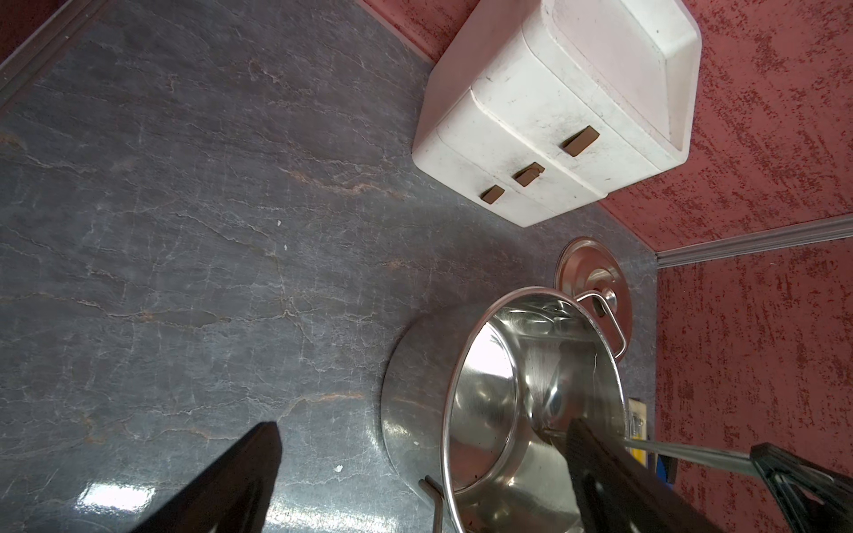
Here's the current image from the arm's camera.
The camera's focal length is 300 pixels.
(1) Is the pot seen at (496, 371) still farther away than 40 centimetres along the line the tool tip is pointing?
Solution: Nope
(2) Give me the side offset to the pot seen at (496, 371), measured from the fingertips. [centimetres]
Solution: Right 11.7 centimetres
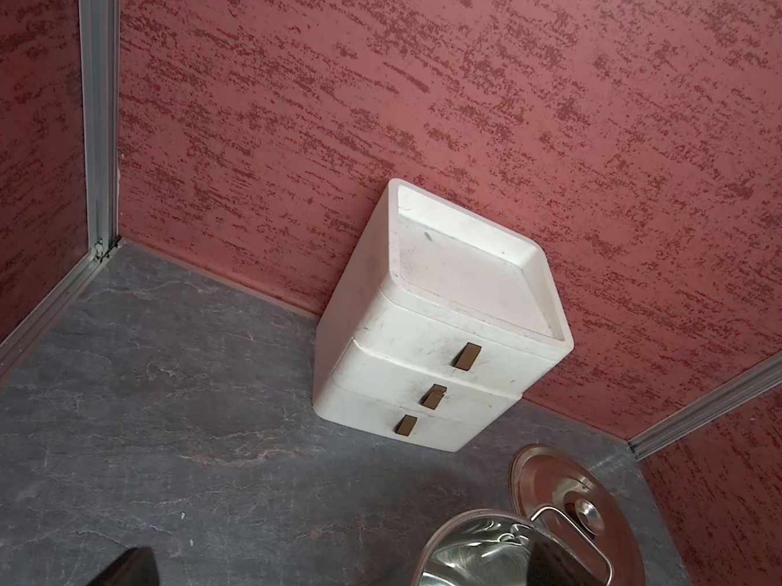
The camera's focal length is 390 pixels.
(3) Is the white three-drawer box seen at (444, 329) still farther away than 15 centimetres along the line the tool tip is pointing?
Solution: Yep
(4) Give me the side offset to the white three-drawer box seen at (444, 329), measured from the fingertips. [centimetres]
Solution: Right 12.1 centimetres
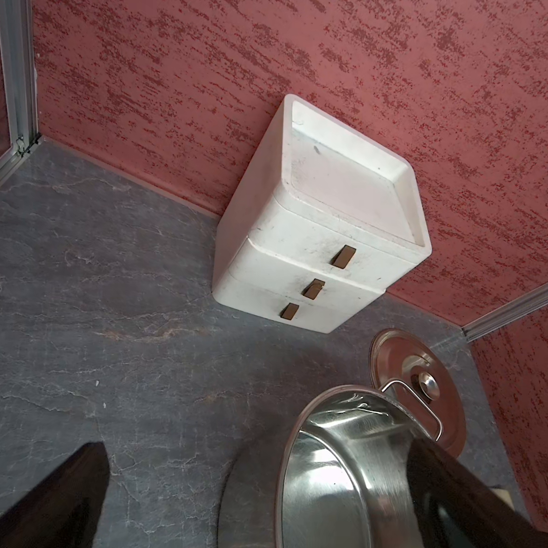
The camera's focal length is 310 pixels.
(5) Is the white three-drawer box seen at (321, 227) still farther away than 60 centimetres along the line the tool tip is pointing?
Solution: Nope
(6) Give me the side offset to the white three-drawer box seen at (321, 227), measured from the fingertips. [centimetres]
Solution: Right 8.7 centimetres
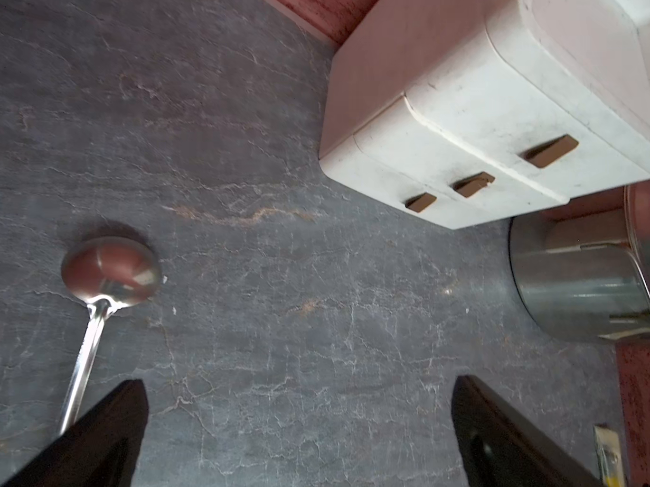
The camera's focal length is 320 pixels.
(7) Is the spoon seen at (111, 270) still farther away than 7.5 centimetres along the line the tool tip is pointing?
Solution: Yep
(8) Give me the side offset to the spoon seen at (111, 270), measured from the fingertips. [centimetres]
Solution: Left 15.1 centimetres
